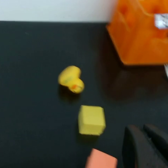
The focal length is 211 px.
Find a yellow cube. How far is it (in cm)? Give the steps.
Position in the image: (91, 120)
Opposite edges: (90, 135), (93, 106)
Apparent size = √((93 − 90)² + (135 − 106)²) = 29 px
Physical size ≈ 5.2 cm
Depth = focal length × physical size / apparent size = 211 × 5.2 / 29 = 37.8 cm
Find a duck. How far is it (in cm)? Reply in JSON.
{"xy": [70, 79], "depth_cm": 41.7}
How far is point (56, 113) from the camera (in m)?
0.41
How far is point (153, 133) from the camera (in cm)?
9.9
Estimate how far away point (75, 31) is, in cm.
57.8
